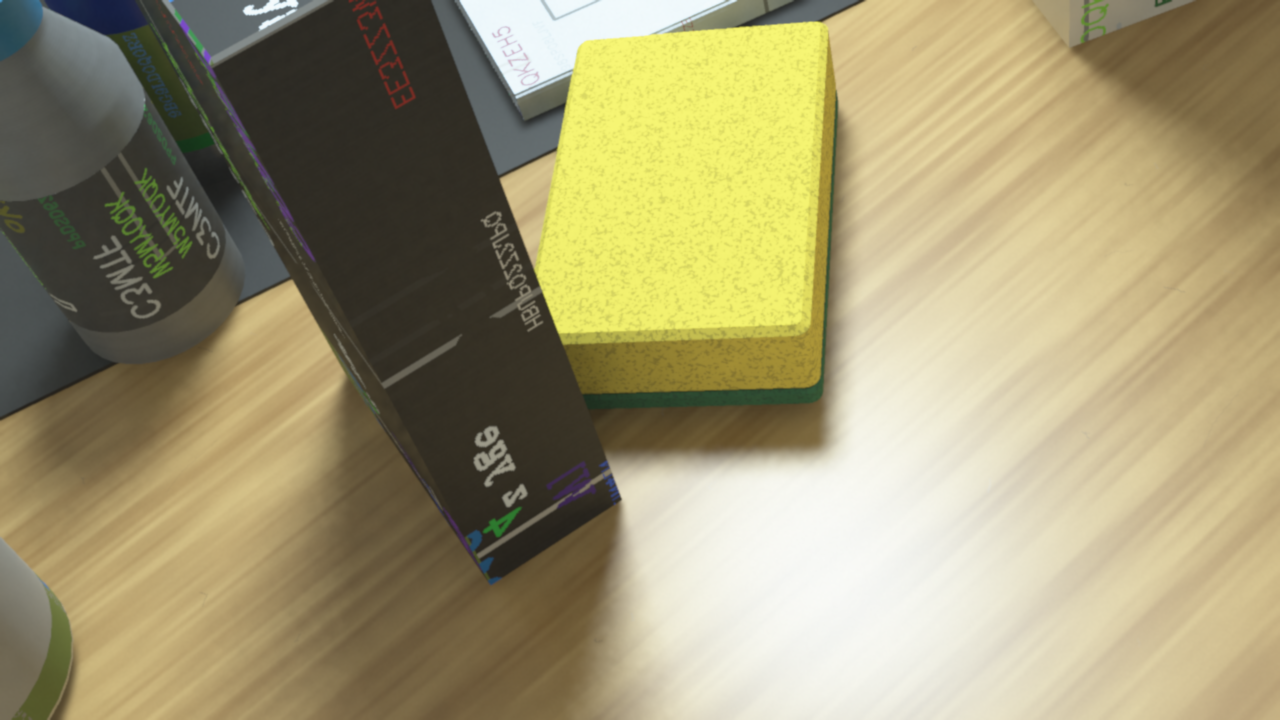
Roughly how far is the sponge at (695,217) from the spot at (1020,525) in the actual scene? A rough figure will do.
11 centimeters
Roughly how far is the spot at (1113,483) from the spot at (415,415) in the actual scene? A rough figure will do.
17 centimeters
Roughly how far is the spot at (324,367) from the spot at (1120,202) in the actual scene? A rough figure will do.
22 centimeters
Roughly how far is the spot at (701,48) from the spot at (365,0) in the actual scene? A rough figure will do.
20 centimeters
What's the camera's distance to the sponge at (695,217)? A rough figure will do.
42 centimeters
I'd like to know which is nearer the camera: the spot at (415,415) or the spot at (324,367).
the spot at (415,415)
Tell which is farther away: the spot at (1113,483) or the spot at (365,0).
the spot at (1113,483)
